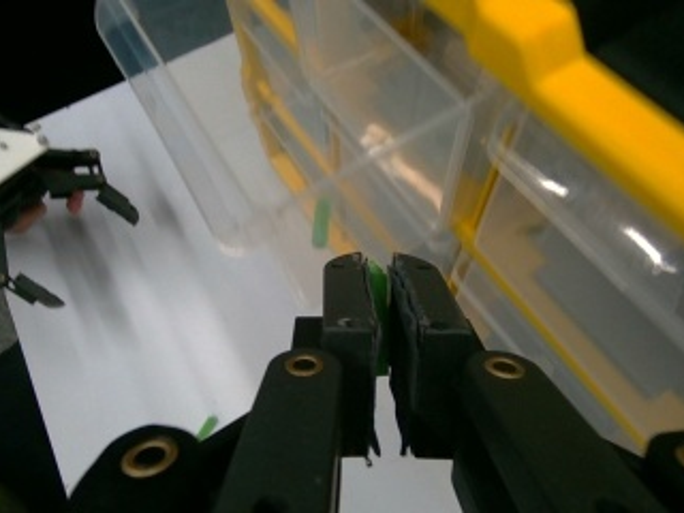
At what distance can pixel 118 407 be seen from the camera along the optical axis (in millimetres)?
387

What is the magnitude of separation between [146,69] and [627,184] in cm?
14.2

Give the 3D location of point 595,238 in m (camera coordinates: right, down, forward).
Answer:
(0.065, -0.005, 0.120)

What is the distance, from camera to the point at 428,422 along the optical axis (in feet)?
0.261

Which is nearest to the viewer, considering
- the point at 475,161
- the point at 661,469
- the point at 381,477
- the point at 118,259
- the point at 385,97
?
the point at 661,469

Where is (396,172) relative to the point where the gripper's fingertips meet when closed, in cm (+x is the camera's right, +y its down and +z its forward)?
(1.0, -3.4, 2.6)

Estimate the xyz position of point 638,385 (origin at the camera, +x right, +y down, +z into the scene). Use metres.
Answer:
(0.096, 0.042, 0.152)

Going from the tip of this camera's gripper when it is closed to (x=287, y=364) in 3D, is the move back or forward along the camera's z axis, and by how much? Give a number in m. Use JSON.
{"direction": "back", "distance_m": 0.041}

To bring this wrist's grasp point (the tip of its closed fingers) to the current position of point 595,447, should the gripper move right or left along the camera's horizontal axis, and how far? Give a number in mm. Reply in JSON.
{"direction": "right", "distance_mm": 24}

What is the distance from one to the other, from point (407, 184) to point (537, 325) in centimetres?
8.4

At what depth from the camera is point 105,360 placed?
1.332ft

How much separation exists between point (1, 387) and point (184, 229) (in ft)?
0.915

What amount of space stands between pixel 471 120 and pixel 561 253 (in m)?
0.057

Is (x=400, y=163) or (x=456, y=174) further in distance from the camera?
(x=456, y=174)

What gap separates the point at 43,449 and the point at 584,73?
0.556 m

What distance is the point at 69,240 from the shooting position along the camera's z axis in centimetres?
46.4

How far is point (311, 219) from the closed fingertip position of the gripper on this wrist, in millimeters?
32

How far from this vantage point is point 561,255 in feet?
0.516

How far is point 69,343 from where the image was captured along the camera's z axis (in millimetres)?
415

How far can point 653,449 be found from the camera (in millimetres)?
59

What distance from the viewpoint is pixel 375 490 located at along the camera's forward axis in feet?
1.144

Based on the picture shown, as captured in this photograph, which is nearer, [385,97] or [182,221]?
[385,97]

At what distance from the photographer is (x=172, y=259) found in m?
0.447

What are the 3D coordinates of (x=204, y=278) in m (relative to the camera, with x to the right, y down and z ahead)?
(-0.131, 0.021, 0.437)

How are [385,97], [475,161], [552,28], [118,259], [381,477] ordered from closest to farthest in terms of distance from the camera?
[552,28], [475,161], [385,97], [381,477], [118,259]

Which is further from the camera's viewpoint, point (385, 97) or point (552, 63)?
point (385, 97)

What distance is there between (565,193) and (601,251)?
0.058 ft
